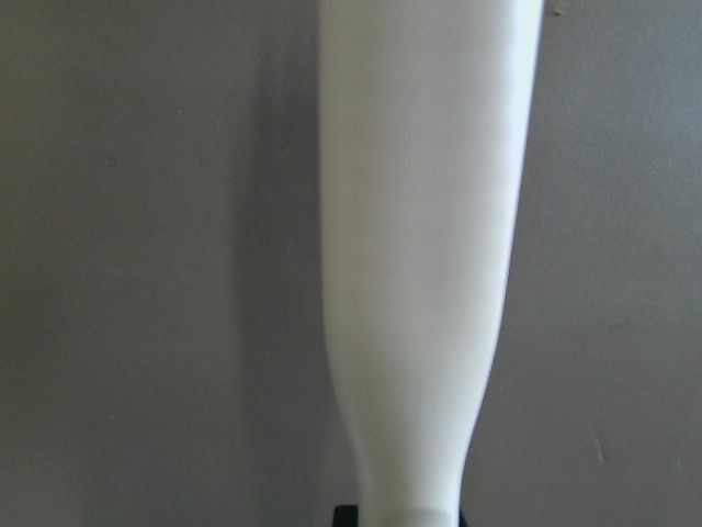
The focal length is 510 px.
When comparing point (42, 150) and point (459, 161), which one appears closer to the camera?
point (459, 161)

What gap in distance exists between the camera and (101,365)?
226 millimetres

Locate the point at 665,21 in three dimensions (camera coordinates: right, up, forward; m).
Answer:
(0.133, 0.102, 0.215)

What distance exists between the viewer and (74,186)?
0.208m

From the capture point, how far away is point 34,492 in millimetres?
237

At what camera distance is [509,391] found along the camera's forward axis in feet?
0.815

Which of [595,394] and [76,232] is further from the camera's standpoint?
[595,394]

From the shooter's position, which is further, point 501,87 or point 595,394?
point 595,394

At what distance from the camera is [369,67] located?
0.137m

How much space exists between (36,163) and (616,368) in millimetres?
279

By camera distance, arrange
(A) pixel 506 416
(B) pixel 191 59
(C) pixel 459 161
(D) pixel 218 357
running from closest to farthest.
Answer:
(C) pixel 459 161 < (B) pixel 191 59 < (D) pixel 218 357 < (A) pixel 506 416

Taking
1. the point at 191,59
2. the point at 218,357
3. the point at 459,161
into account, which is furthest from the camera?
the point at 218,357

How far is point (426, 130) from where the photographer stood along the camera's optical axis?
0.442 feet

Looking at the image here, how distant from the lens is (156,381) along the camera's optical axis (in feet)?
0.756

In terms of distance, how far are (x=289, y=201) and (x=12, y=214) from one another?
0.113 metres

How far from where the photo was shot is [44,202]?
0.208 m

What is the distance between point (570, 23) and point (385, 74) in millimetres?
123

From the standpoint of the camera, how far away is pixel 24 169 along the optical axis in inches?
8.07

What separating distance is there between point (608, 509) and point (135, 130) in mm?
298

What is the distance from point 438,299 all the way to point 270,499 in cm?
16.8

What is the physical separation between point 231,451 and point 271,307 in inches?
2.93

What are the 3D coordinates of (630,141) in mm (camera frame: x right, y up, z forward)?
(124, 54, 225)

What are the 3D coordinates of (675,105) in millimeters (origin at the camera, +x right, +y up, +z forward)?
(143, 69, 224)
